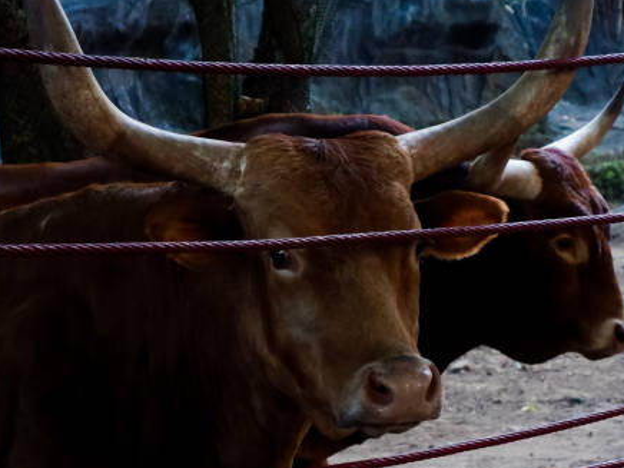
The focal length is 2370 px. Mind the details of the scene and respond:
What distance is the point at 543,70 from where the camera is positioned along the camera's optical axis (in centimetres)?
609

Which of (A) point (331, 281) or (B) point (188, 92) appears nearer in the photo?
(A) point (331, 281)

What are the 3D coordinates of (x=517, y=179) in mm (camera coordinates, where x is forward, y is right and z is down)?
(8961, 776, -205)

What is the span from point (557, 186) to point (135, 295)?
3.26 meters

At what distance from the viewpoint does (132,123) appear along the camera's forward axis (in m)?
5.73

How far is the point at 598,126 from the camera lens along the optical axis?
9830 millimetres

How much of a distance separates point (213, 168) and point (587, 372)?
9.22 meters

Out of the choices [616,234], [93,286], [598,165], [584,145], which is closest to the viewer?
[93,286]

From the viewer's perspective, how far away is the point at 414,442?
12.6 m

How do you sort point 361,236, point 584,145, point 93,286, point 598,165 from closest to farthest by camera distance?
point 361,236 < point 93,286 < point 584,145 < point 598,165

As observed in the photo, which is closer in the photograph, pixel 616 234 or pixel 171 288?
pixel 171 288

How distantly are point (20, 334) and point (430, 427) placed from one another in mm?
7354

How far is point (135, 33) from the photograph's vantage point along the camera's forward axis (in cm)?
2524

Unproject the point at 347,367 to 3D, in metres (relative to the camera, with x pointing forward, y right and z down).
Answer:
(5.28, 0.08, 0.30)

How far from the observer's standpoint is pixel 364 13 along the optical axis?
29470mm

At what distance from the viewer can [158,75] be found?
25.4 metres

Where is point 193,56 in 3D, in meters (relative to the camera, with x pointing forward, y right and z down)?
(25.87, -1.29, -1.94)

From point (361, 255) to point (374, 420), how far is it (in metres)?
0.56

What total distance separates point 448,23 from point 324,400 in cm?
2471

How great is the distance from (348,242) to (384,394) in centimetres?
40

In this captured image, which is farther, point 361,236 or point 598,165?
point 598,165

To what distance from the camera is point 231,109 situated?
452 inches

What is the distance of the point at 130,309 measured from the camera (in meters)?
6.21
